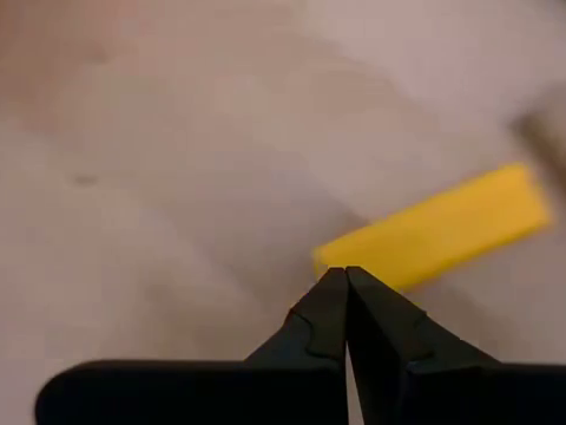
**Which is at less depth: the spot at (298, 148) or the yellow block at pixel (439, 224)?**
the yellow block at pixel (439, 224)

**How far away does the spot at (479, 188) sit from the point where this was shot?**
0.124 m

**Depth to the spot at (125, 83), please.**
0.162 m

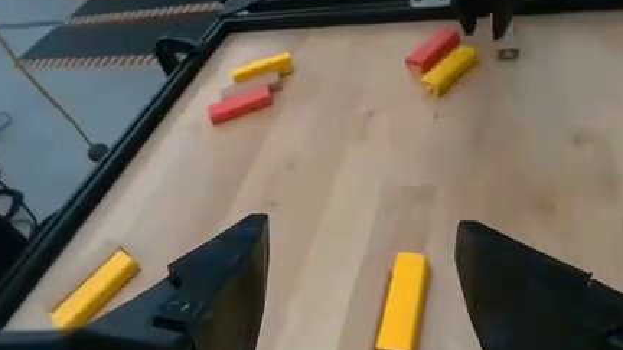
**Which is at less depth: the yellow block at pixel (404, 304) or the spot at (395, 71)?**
the yellow block at pixel (404, 304)

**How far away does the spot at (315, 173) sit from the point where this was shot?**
0.453 m

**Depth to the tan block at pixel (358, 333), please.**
0.316 m

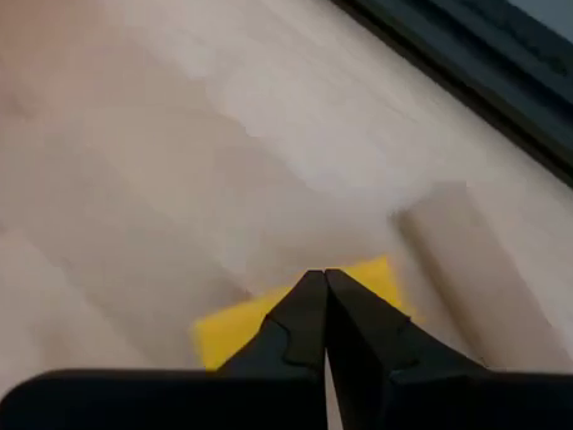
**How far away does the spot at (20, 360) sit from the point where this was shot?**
0.167 m

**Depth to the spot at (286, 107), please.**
0.165 m

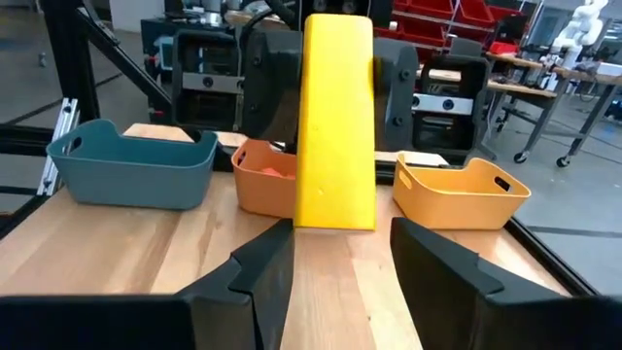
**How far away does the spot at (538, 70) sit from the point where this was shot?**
3.165 m

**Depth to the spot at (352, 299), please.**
0.362 m

